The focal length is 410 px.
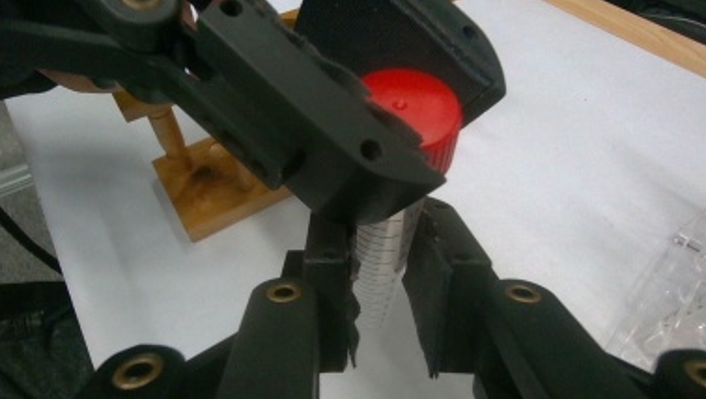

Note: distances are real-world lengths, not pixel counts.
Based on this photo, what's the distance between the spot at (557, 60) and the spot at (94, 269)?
The straight-line distance between the spot at (557, 60) and the spot at (94, 269) is 0.403 metres.
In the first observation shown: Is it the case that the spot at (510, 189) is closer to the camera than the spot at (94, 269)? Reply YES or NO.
NO
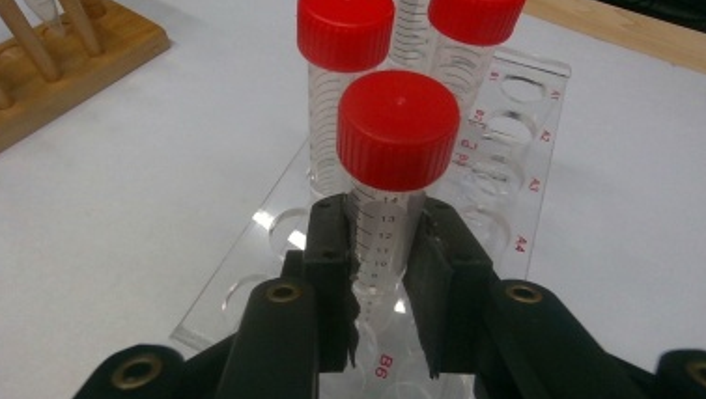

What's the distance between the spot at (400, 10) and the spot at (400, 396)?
A straight line from the spot at (400, 10) to the spot at (400, 396) would be 0.129 metres long.
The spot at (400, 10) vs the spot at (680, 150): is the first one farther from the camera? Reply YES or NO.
NO
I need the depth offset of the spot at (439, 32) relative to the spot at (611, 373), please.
The extra depth of the spot at (439, 32) over the spot at (611, 373) is 0.043 metres.
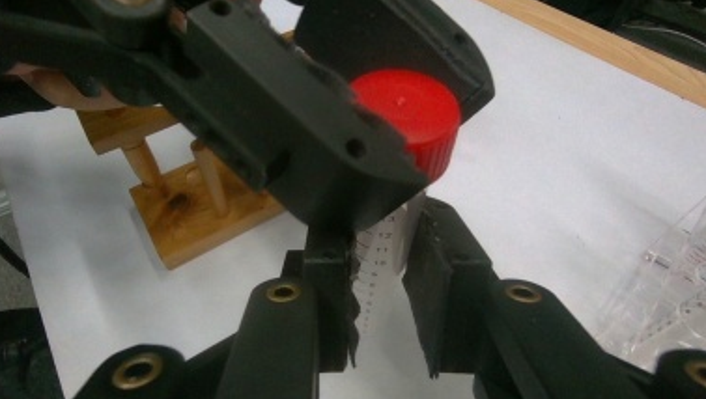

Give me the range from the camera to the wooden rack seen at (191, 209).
The range from the camera to the wooden rack seen at (191, 209) is 0.259 metres.
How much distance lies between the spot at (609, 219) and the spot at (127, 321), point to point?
The straight-line distance between the spot at (609, 219) and the spot at (127, 321) is 0.313 metres.
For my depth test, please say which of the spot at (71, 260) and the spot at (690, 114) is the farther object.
Of the spot at (71, 260) and the spot at (690, 114), the more remote from the camera is the spot at (690, 114).
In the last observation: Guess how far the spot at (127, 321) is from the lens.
Looking through the camera, the spot at (127, 321) is about 0.225 metres away.
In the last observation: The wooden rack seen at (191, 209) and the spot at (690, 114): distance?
The distance separating the wooden rack seen at (191, 209) and the spot at (690, 114) is roughly 0.406 metres.
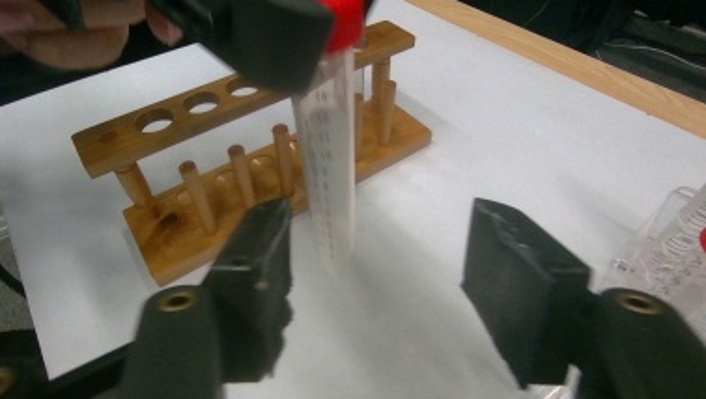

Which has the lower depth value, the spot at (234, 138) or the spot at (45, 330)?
Checking the spot at (234, 138) against the spot at (45, 330), the one with less depth is the spot at (45, 330).
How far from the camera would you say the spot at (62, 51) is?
From where the picture was taken, the spot at (62, 51) is about 0.138 metres away.
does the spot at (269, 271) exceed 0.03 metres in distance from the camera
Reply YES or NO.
YES
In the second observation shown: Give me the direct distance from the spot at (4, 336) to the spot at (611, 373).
The direct distance between the spot at (4, 336) and the spot at (611, 373) works out to 0.212 metres.
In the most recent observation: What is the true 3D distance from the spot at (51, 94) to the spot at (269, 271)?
The real-world distance between the spot at (51, 94) and the spot at (269, 271) is approximately 0.465 metres.
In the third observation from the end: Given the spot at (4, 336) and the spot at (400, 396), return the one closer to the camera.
Checking the spot at (4, 336) against the spot at (400, 396), the one with less depth is the spot at (400, 396).
